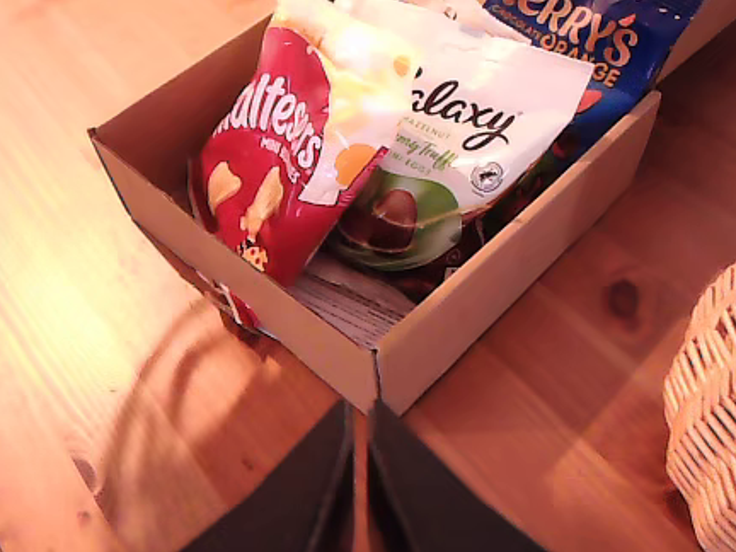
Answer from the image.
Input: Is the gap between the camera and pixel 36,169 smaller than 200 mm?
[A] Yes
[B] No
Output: B
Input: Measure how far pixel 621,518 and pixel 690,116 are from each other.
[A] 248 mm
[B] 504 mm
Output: A
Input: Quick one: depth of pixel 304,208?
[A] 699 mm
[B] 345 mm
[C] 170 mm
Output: B
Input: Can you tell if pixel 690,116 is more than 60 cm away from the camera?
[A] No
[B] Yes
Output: A
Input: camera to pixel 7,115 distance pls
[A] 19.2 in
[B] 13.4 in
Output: A
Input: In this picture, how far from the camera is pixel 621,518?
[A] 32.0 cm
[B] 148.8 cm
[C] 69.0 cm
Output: A
